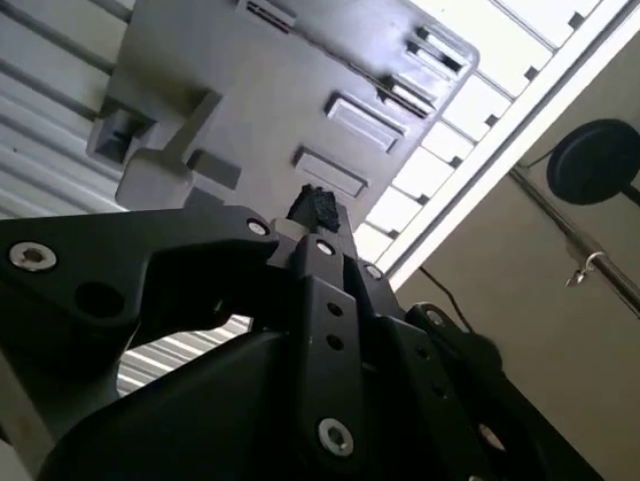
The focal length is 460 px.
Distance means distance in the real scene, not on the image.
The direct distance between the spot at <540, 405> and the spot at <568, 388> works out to 12.4 cm.
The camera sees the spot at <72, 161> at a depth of 34.9 cm.
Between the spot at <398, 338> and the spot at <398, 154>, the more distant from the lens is the spot at <398, 154>.
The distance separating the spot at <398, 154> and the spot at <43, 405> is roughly 31.1 cm.
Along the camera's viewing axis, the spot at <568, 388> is 172.3 cm out.
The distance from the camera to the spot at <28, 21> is 29.4 cm.
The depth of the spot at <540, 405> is 177.1 cm.
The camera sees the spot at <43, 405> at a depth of 6.0 cm.
